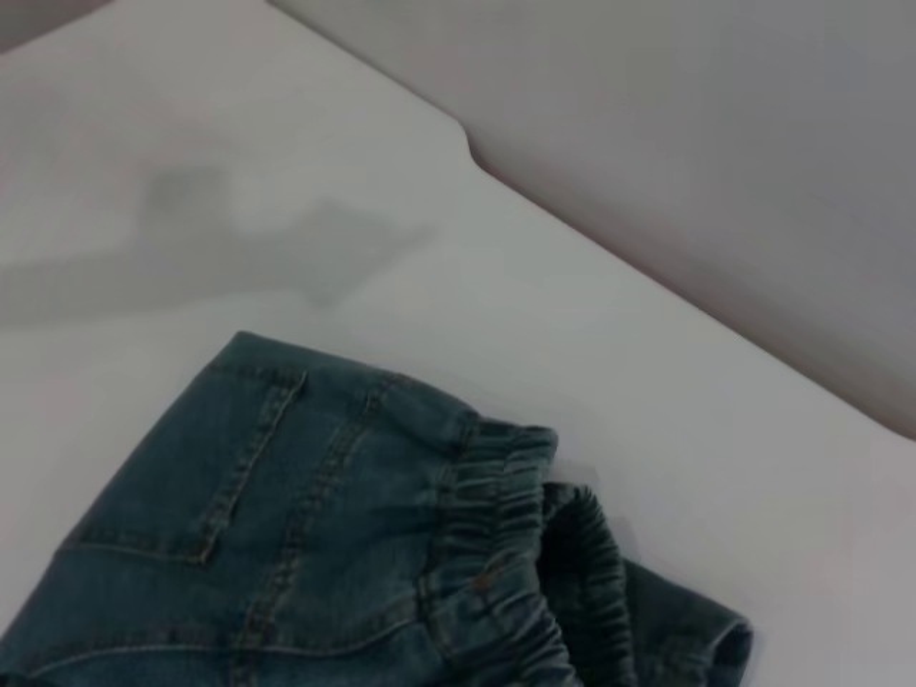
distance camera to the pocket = 39.1 centimeters.
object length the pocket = 10.4 centimeters.
